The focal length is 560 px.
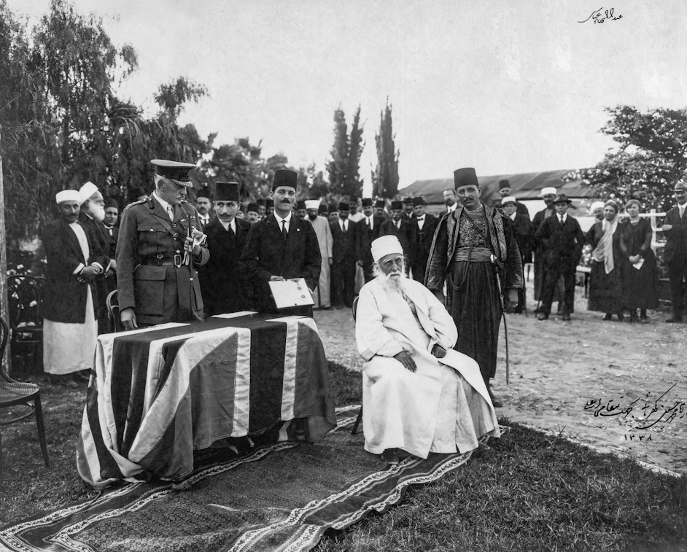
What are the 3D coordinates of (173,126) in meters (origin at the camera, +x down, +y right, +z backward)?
(-2.05, -2.33, -7.65)

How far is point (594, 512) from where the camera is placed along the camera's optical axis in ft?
9.90

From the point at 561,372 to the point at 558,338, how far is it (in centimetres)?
199

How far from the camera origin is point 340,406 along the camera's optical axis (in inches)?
200

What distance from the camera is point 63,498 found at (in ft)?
10.7

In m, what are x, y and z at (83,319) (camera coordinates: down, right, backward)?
(0.45, -2.72, -5.85)

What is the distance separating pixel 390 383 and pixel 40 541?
7.07ft

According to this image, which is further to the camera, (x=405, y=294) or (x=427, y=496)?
(x=405, y=294)

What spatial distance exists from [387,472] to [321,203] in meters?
10.7

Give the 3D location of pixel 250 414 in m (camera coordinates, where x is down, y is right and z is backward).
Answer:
(0.92, -0.62, -3.71)

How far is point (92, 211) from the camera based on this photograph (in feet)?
20.2

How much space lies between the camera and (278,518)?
293cm

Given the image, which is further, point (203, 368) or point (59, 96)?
point (59, 96)

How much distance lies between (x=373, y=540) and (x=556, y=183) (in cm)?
2936

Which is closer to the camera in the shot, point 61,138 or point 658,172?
point 61,138

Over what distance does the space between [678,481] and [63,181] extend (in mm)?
6545

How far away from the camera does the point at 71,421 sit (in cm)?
462

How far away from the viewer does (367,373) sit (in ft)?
13.0

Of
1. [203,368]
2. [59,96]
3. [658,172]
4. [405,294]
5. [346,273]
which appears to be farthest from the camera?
[346,273]

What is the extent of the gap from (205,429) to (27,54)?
15.7 ft

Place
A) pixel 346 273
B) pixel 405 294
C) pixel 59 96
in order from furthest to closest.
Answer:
pixel 346 273 → pixel 59 96 → pixel 405 294

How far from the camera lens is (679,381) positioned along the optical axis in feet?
18.7

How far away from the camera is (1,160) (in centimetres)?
516
